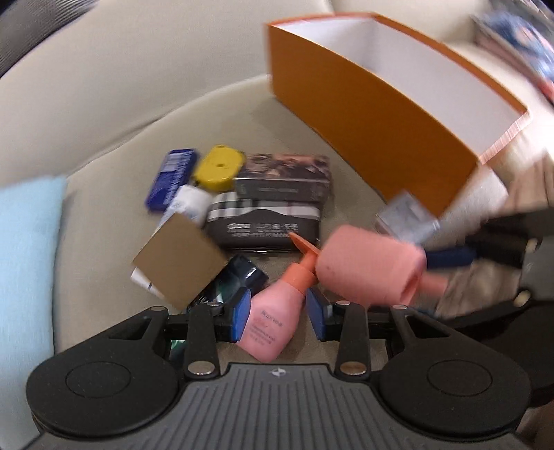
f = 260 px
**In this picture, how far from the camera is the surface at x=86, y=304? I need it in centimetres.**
23.2 centimetres

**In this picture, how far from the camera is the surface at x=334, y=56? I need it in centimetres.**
20.1 centimetres

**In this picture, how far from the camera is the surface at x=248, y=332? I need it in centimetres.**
17.5 centimetres

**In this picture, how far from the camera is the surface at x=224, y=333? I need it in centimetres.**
9.4 centimetres

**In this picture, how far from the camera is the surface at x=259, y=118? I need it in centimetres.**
33.5 centimetres

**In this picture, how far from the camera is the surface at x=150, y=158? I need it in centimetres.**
32.7 centimetres

